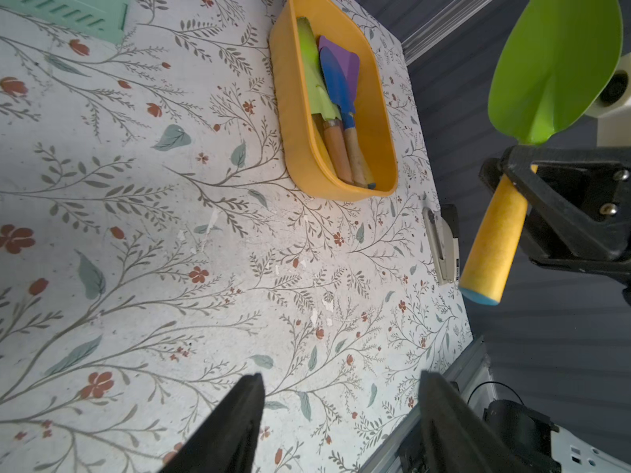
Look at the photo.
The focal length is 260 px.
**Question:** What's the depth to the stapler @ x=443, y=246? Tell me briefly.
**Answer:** The stapler @ x=443, y=246 appears at a camera distance of 505 mm.

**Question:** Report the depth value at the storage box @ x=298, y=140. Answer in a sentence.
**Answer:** Relative to the camera, the storage box @ x=298, y=140 sits at a depth of 282 mm.

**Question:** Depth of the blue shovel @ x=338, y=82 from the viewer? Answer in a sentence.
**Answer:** The blue shovel @ x=338, y=82 appears at a camera distance of 364 mm.

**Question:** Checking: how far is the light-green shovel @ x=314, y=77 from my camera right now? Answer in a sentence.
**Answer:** Seen from the camera, the light-green shovel @ x=314, y=77 lies at a depth of 336 mm.

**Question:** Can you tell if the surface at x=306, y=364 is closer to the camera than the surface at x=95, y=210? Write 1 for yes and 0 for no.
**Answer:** 0

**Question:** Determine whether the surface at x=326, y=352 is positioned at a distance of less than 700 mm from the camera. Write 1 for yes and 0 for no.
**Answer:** 1

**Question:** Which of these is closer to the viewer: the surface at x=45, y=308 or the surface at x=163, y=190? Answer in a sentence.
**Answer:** In this photo, of the surface at x=45, y=308 and the surface at x=163, y=190, the one closer to the camera is the surface at x=45, y=308.

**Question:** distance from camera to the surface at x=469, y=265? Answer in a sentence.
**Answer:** In this image, the depth of the surface at x=469, y=265 is roughly 171 mm.

